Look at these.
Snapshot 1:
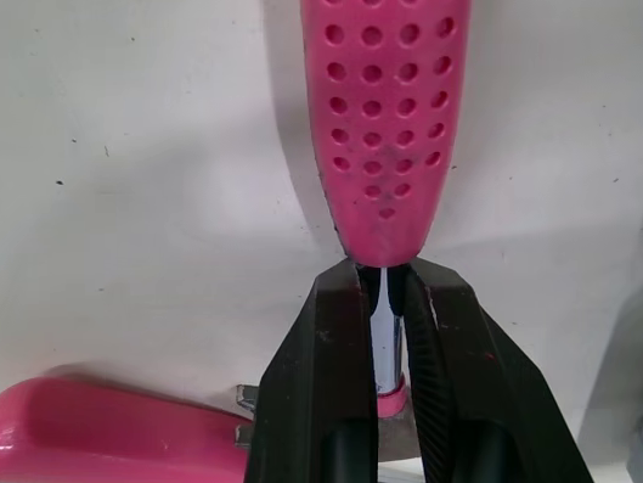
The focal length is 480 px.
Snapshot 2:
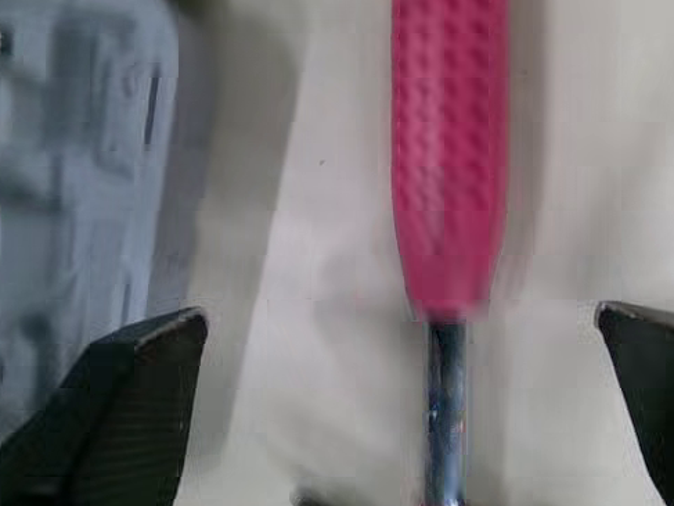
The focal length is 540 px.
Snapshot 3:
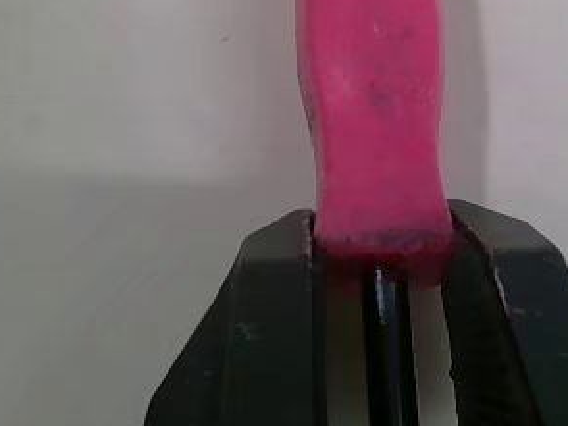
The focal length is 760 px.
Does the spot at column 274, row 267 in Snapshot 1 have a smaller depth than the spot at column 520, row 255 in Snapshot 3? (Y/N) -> N.
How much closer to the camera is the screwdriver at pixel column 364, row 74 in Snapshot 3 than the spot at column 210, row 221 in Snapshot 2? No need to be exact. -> 3 centimetres.
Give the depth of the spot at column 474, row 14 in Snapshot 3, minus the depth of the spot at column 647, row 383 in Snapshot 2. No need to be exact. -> 3 centimetres.
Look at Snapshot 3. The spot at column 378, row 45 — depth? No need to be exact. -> 10 centimetres.
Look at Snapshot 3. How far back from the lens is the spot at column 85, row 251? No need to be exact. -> 10 centimetres.
